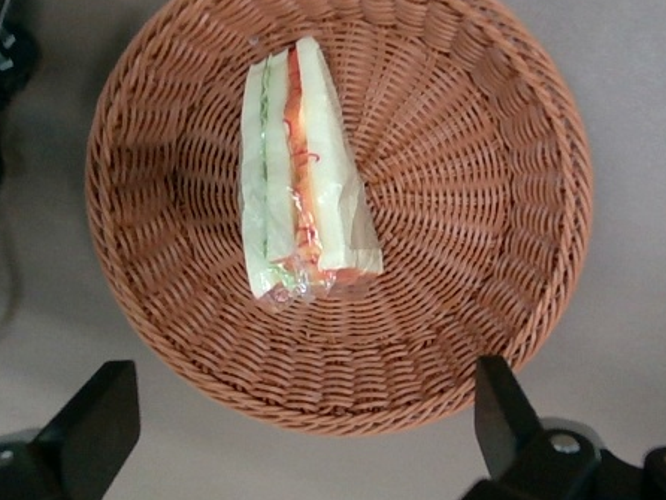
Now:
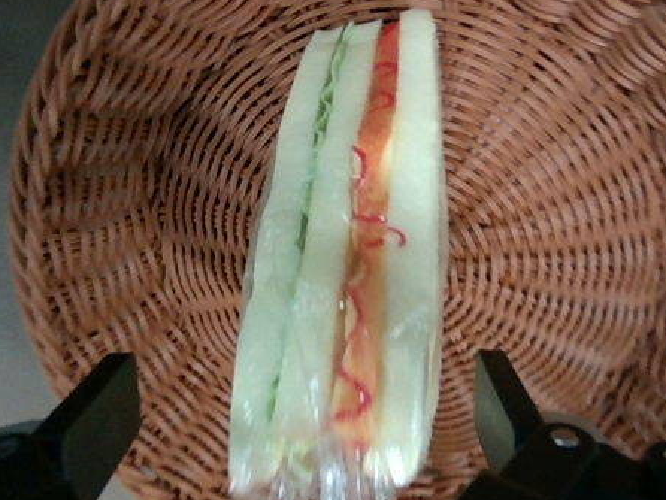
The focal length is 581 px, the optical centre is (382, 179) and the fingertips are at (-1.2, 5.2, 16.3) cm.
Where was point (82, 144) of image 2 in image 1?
[125, 169]
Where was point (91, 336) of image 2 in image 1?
[156, 294]
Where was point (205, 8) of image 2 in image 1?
[182, 68]
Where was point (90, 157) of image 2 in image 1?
[131, 177]
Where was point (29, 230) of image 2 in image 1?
[105, 229]
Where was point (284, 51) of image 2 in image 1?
[235, 83]
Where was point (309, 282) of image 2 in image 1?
[273, 190]
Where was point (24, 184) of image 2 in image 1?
[97, 200]
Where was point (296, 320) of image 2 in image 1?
[269, 208]
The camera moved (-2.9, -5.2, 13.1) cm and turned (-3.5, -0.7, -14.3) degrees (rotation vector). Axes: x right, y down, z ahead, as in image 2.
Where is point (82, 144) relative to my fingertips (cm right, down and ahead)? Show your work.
Match in image 1: (125, 169)
Lens distortion: small
Corrected for the turn = (125, 169) rotated by (3.5, 0.7, 14.3) degrees = (147, 71)
Parallax in y = 71 - 144 = -73 px
Pixels from centre = 71 - 179 = -108 px
Depth = (focal length × move down - pixels from centre × move ahead) / parallax = (581 × (-5.2) - (-108) × 13.1) / (-73) = (-3021.2 - (-1414.8)) / (-73) = -1606.4 / (-73) = 22.0 cm
Right of the camera = (x - centre x) × depth / focal length = (82 - 382) × 22.0 / 581 = -11.4 cm
Down from the camera = (y - centre y) × depth / focal length = (144 - 179) × 22.0 / 581 = -1.3 cm
From the fingertips = (right, down, depth) - fingertips = (-11.4, -1.3, 22.0) - (-1.2, 5.2, 16.3) = (-10.2, -6.5, 5.7) cm
Between the fingers? no
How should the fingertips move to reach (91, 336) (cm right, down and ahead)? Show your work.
Match in image 1: (156, 294)
Lens distortion: small
Corrected for the turn = (156, 294) rotated by (3.5, 0.7, 14.3) degrees = (149, 200)
Parallax in y = 200 - 336 = -136 px
Pixels from centre = 200 - 179 = 21 px
Depth = (focal length × move down - pixels from centre × move ahead) / parallax = (581 × (-5.2) - 21 × 13.1) / (-136) = (-3021.2 - 275.1) / (-136) = -3296.3 / (-136) = 24.2 cm
Right of the camera = (x - centre x) × depth / focal length = (91 - 382) × 24.2 / 581 = -12.1 cm
Down from the camera = (y - centre y) × depth / focal length = (336 - 179) × 24.2 / 581 = 6.5 cm
From the fingertips = (right, down, depth) - fingertips = (-12.1, 6.5, 24.2) - (-1.2, 5.2, 16.3) = (-10.9, 1.3, 7.9) cm
Between the fingers? no
